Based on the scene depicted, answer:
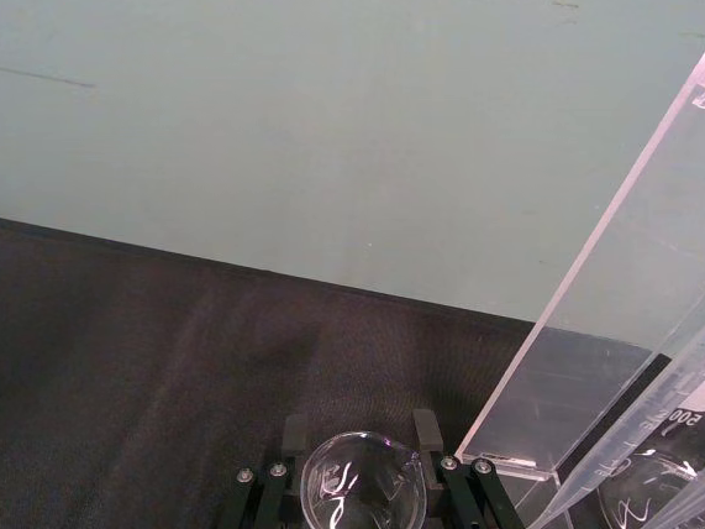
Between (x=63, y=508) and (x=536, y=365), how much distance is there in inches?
7.29

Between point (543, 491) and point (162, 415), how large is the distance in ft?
0.57

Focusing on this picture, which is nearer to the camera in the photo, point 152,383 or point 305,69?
point 152,383

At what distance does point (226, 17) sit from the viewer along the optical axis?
0.46 m

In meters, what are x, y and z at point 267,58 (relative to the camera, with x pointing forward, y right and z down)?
(0.484, -0.086, -0.207)

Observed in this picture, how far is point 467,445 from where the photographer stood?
0.22m

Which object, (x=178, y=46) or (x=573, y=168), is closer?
(x=178, y=46)

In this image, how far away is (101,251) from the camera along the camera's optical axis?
27.7cm

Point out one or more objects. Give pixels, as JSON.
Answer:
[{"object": "clear panel", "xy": [638, 287]}, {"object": "small glass beaker", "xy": [361, 482]}]

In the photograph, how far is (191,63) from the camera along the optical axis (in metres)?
0.49

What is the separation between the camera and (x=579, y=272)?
0.538 feet

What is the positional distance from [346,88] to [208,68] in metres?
0.14

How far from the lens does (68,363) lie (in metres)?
0.22

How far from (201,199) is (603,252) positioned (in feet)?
1.71

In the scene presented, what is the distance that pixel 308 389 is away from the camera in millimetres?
239

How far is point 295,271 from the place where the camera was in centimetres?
66.9

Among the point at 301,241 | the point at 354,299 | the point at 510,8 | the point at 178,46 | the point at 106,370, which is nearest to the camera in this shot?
the point at 106,370

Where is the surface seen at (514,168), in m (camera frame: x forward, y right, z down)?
(0.541, 0.179, -0.106)
